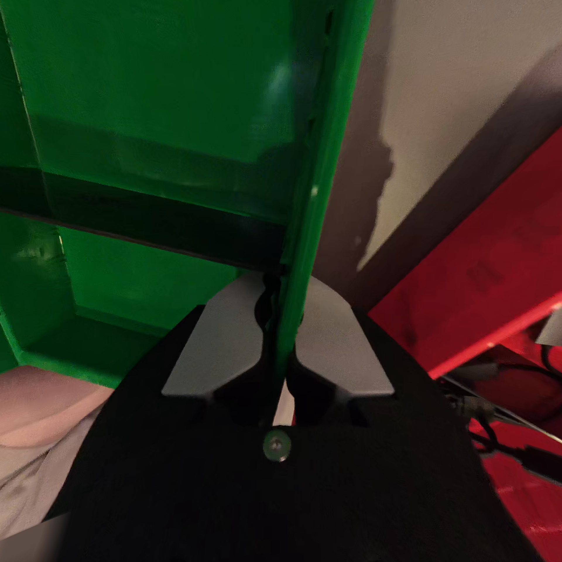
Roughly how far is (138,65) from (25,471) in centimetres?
43.8

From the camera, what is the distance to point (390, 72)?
0.13 metres

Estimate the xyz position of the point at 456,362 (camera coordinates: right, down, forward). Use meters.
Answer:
(0.072, 0.033, 0.097)

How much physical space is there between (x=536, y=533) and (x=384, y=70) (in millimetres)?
355

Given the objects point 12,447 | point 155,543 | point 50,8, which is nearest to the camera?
point 155,543

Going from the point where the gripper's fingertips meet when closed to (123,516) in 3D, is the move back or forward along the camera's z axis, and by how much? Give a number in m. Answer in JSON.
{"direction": "back", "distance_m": 0.104}

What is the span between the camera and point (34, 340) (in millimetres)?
188

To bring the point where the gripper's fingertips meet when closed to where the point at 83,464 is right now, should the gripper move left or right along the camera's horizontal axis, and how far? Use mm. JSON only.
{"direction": "left", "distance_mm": 41}

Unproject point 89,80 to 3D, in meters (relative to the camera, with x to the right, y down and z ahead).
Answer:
(-0.111, -0.117, 0.137)

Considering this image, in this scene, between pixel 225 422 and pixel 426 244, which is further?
pixel 426 244

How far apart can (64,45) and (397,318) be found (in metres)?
0.26

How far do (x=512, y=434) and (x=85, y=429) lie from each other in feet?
1.60

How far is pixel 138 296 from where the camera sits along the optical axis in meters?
0.20

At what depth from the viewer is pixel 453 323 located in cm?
10.8

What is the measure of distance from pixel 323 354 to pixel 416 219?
13.9 cm

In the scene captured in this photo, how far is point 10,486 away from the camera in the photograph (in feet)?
0.89

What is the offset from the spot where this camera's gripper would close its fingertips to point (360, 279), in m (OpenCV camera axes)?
(0.069, 0.005, 0.056)

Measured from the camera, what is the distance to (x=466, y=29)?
0.378 ft

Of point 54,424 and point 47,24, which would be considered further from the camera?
point 54,424

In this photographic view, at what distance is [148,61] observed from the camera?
12.9cm

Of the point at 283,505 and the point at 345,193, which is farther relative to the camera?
the point at 345,193

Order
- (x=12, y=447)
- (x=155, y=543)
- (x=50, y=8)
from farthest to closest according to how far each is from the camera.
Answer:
(x=12, y=447), (x=50, y=8), (x=155, y=543)

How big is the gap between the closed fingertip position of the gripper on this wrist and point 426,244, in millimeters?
113

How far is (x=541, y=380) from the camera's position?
0.17 m

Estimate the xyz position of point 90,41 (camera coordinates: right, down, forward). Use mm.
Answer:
(-104, -131, 129)

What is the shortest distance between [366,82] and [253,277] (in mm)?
130

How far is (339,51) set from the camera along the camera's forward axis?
0.181ft
